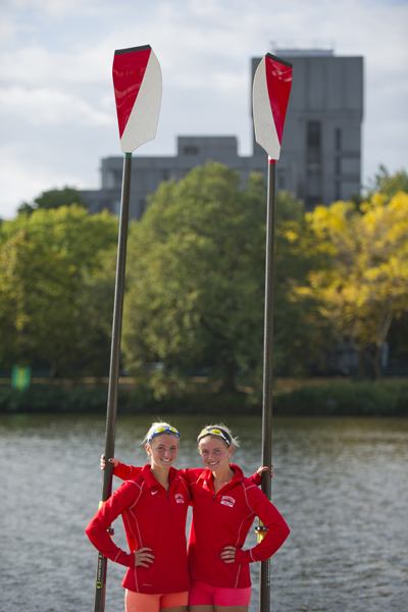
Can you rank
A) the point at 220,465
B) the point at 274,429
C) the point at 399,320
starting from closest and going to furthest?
the point at 220,465 < the point at 274,429 < the point at 399,320

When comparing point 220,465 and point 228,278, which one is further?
point 228,278

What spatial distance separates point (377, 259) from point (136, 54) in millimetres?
38178

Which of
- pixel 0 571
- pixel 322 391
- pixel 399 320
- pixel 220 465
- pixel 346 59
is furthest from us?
pixel 346 59

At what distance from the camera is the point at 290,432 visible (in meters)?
31.0

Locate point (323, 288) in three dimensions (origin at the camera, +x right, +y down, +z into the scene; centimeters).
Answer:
(698, -104, 4212)

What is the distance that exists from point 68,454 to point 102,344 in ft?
55.9

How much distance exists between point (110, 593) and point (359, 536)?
5.90 meters

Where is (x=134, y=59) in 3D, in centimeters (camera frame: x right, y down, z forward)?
(-53, -188, 552)

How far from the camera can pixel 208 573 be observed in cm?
468

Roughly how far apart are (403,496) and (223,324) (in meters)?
16.6

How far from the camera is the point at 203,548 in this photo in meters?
4.70

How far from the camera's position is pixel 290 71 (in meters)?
5.73

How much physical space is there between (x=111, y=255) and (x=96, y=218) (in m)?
13.2

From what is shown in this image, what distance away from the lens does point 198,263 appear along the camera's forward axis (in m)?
35.2

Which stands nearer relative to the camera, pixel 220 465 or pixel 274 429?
pixel 220 465

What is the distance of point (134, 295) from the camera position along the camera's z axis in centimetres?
3662

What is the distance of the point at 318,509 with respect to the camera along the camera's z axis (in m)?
17.4

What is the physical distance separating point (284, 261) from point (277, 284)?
1191 mm

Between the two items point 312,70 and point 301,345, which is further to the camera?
point 312,70

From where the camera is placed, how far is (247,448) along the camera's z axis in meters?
26.5

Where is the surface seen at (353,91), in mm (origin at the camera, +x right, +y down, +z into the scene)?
(16221, -23308, 78500)

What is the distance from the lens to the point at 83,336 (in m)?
40.6
